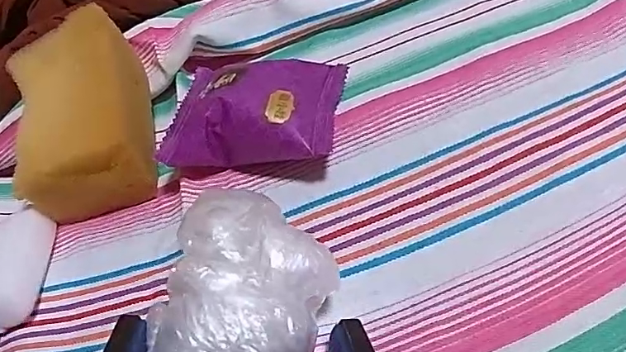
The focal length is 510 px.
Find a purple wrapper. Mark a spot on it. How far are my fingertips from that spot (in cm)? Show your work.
Where the fingertips would meet: pixel (242, 336), depth ≈ 12.9 cm
Purple wrapper: pixel (257, 112), depth ≈ 16.8 cm
Ahead = object depth − fingertip depth = 16.8 − 12.9 = 3.9 cm
Right of the fingertips ≈ 0.5 cm
Down from the fingertips ≈ -6.4 cm
Straight-line distance = √(ahead² + right² + down²) = √(3.9² + 0.5² + (-6.4)²) = 7.5 cm
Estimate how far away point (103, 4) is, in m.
0.375
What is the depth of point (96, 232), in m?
0.196
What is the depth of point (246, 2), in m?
0.234
